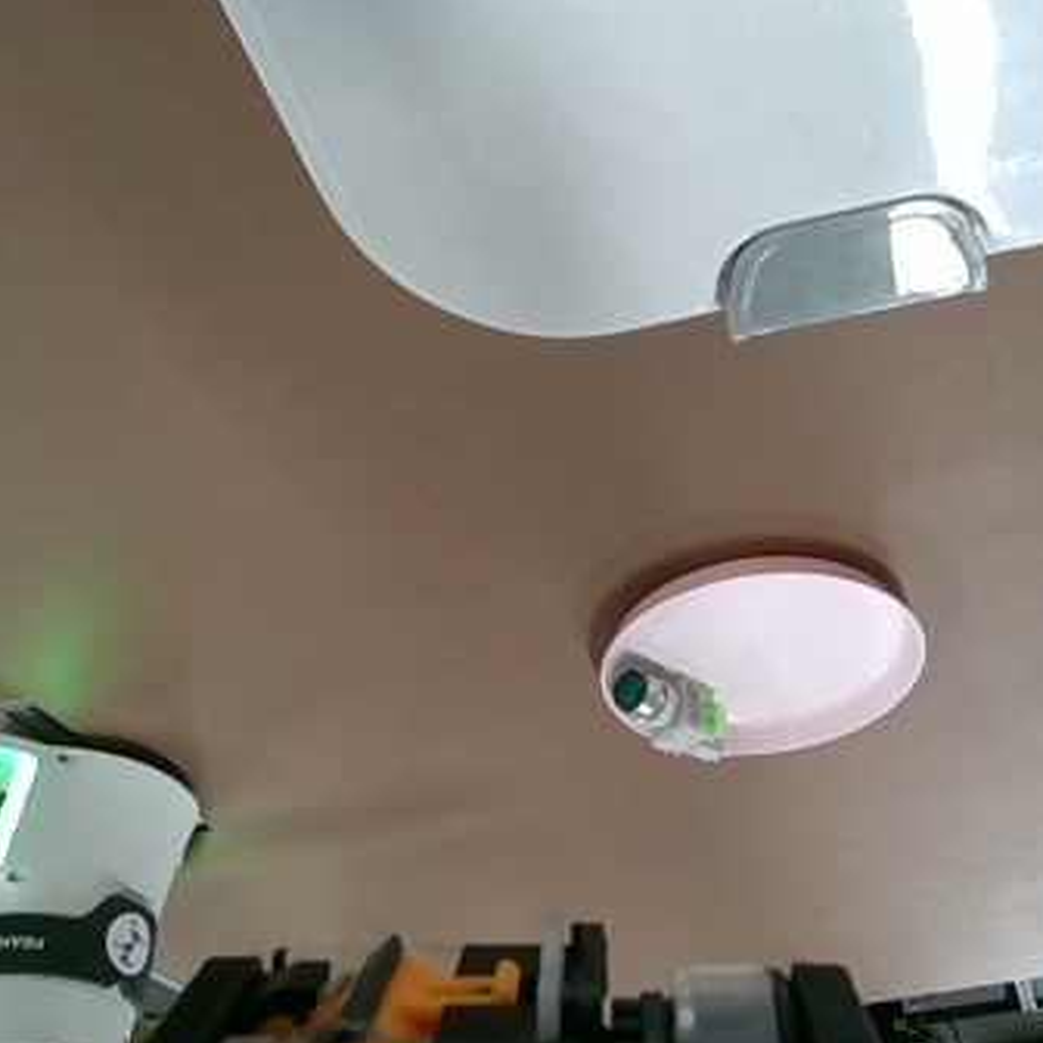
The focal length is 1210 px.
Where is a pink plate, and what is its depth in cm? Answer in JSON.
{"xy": [808, 647], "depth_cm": 67.1}
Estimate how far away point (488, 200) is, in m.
0.28
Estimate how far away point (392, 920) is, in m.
0.98
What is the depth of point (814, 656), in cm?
68.0
